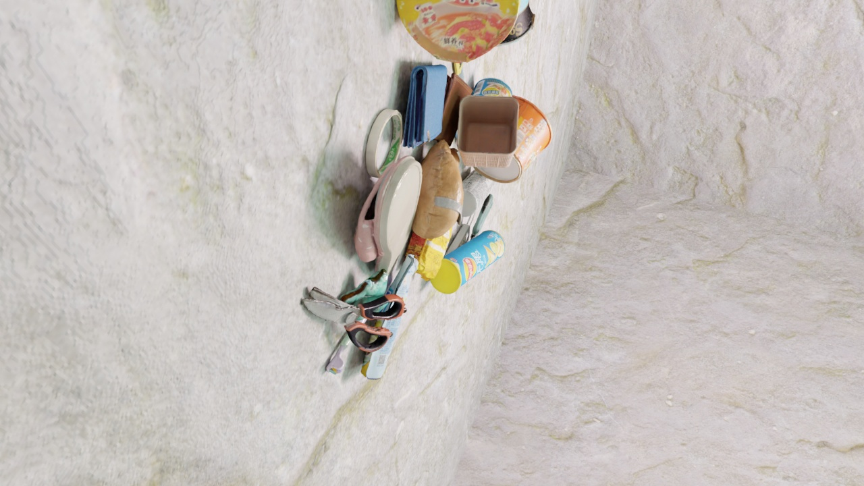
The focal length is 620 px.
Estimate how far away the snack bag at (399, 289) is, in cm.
93.6
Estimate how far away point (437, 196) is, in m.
0.892
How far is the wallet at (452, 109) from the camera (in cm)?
96.0
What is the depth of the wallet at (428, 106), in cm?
83.1
